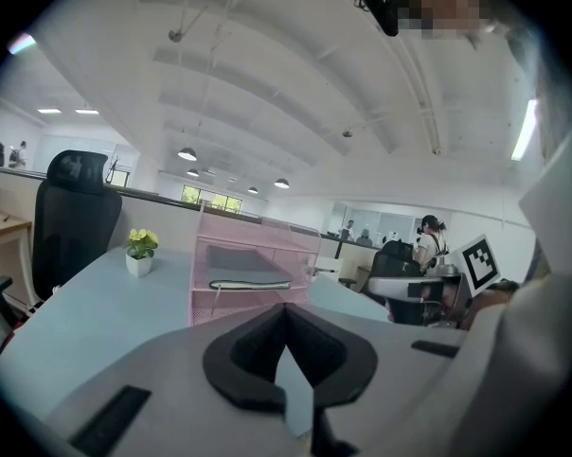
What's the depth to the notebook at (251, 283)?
22.1 cm
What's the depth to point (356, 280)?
158.4 cm
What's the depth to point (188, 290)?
37.0 cm
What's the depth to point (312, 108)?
251.7 cm
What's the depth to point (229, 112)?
281.7 cm
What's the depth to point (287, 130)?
330.9 cm
